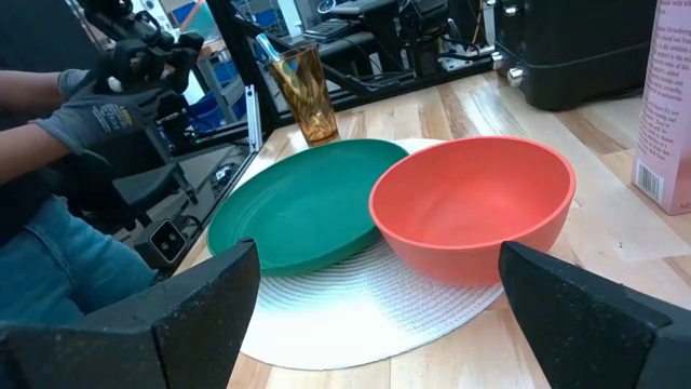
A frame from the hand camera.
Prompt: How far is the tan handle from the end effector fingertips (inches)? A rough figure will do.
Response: I don't see any tan handle in this image.

Prompt: Locate the red bowl with one point.
Response: (470, 205)

